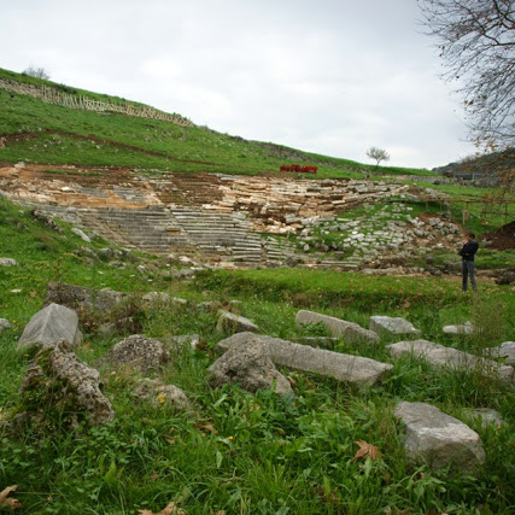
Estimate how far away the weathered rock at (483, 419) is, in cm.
358.8
